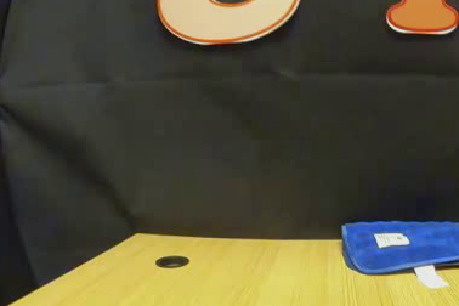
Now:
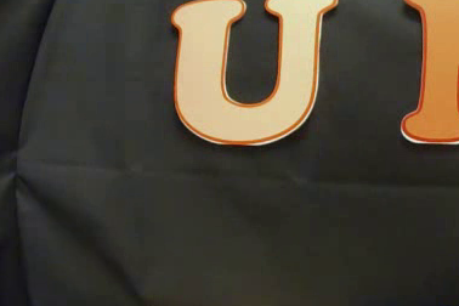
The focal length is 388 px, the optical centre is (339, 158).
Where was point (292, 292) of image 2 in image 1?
[284, 191]
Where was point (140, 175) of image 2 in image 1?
[125, 87]
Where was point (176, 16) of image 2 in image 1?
out of view
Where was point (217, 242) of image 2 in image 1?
[207, 146]
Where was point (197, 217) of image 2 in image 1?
[185, 123]
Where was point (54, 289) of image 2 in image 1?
[41, 219]
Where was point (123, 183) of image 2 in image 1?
[108, 97]
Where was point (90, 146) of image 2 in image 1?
[73, 63]
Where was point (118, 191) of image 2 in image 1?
[103, 105]
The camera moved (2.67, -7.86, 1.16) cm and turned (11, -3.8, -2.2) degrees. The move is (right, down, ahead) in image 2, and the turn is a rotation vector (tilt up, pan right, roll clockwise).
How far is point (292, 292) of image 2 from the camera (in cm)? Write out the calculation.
In image 1: (284, 191)
Lens distortion: too large to triangulate
Depth ~ 67.4 cm
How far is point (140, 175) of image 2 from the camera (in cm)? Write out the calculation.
In image 1: (125, 87)
Lens distortion: too large to triangulate
Depth ~ 69.8 cm
